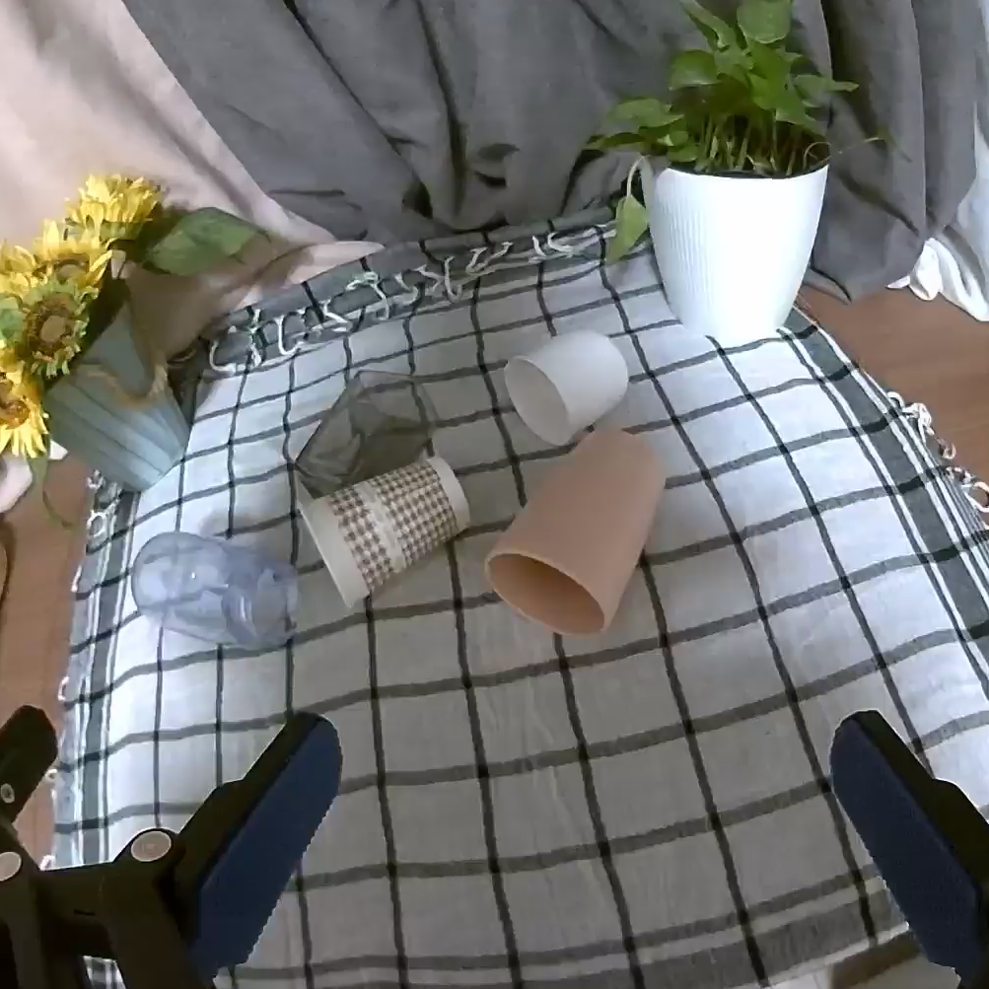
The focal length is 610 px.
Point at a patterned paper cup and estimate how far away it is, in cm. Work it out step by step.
Position in the image: (386, 522)
Edges: (369, 479), (412, 564)
Size in the image = sqrt((412 - 369)^2 + (564 - 479)^2) = 95 px
Physical size: about 5.8 cm
Depth = focal length * physical size / size in the image = 610 * 5.8 / 95 = 37.2 cm
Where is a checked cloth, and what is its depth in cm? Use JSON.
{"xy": [566, 833], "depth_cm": 29.1}
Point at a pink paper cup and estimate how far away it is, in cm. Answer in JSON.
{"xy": [566, 557], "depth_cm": 29.9}
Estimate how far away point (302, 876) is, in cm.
28.7
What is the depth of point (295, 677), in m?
0.358
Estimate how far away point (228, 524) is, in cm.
43.5
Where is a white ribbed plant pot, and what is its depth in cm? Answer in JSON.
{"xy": [731, 242], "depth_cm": 38.4}
